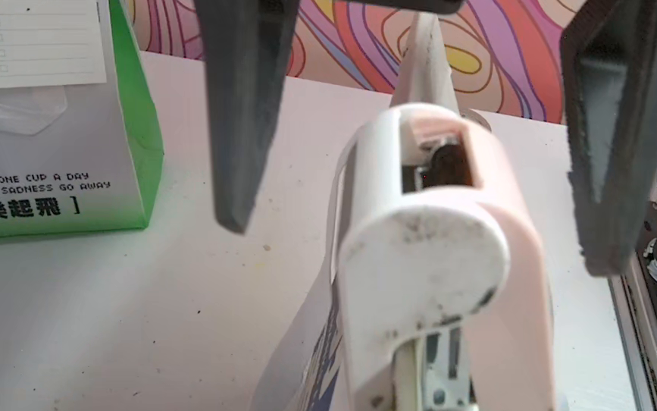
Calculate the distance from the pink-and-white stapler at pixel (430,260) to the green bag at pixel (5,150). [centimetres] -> 45.4
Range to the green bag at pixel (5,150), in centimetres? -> 44.6
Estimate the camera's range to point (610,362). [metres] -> 0.397
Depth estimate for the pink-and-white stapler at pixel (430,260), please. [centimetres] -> 8.5
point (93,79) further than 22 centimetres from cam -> yes
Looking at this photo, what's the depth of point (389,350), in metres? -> 0.093
